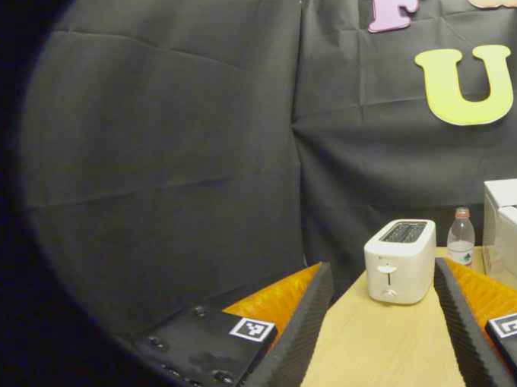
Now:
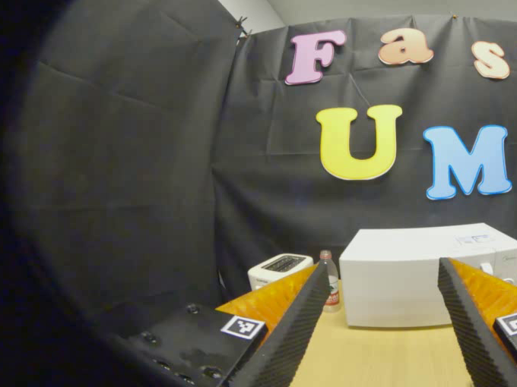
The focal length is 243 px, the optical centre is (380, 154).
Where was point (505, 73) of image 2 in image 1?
out of view
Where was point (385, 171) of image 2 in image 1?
[504, 112]
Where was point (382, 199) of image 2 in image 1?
[499, 147]
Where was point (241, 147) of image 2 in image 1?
[328, 101]
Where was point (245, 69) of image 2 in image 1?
[317, 24]
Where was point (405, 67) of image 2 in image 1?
[500, 10]
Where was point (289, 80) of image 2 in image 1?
[373, 28]
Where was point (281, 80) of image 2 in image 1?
[364, 29]
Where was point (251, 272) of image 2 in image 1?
[367, 245]
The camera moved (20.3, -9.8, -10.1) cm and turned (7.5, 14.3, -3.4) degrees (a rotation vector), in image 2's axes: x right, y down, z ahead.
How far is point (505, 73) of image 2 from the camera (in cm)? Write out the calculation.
In image 1: out of view, so can't triangulate
Depth by eye: about 103.3 cm
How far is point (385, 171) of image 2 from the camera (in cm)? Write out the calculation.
In image 1: (504, 112)
Lens distortion: too large to triangulate
Depth by eye: about 92.9 cm
